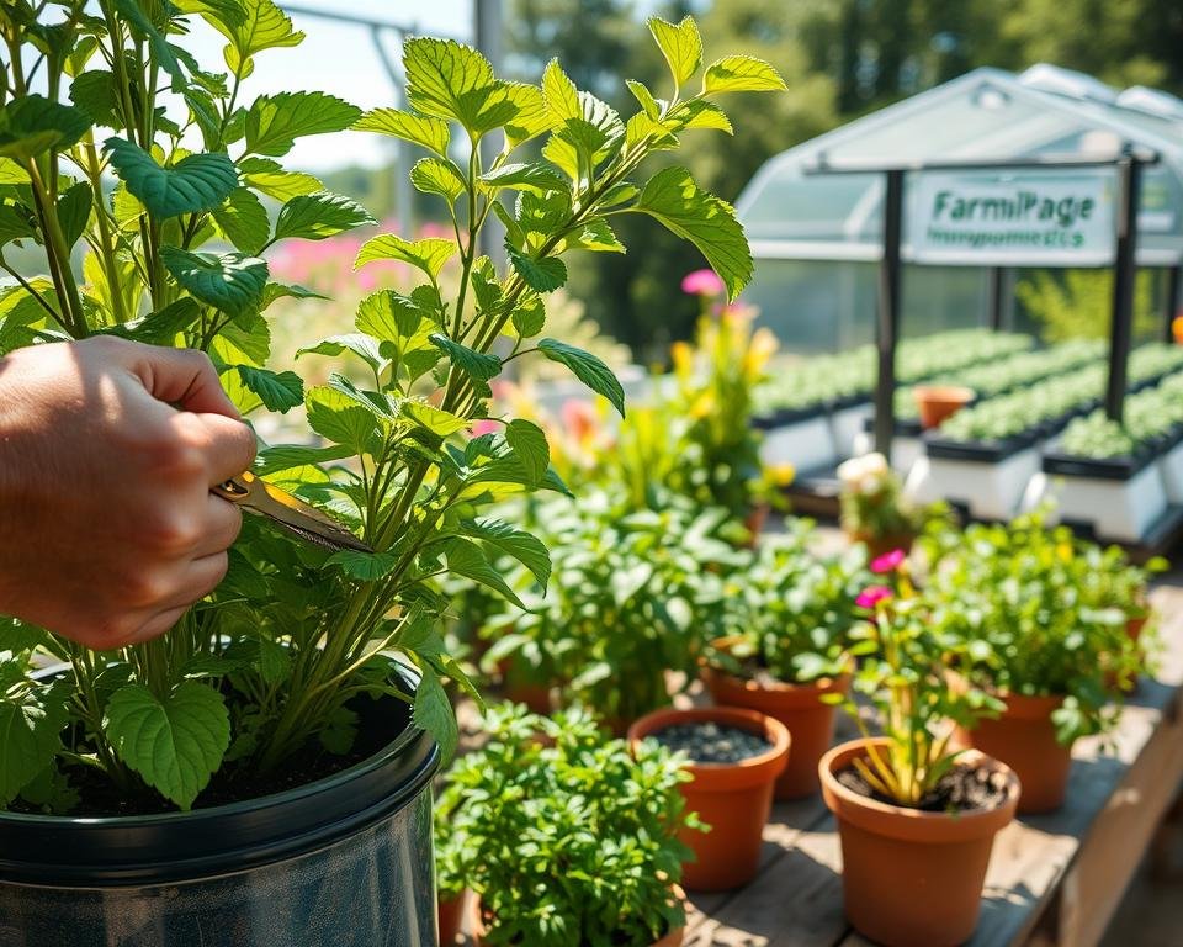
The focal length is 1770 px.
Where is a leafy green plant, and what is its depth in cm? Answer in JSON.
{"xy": [907, 692], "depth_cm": 145.3}
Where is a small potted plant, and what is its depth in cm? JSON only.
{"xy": [1034, 646], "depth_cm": 157.3}
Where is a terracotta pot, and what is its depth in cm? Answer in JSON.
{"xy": [725, 795], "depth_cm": 142.0}
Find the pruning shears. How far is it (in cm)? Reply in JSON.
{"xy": [287, 512], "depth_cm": 96.1}
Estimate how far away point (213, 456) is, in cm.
90.4
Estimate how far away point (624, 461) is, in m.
2.06
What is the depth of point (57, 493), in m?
0.88
